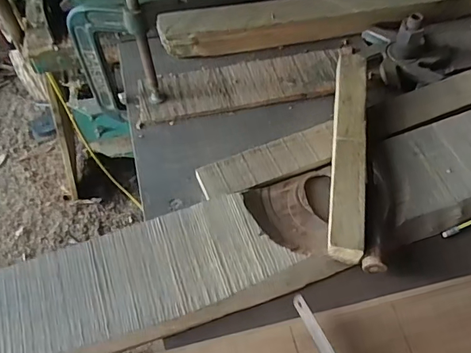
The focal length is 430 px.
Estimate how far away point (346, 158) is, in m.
0.52
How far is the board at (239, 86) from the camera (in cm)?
63.8
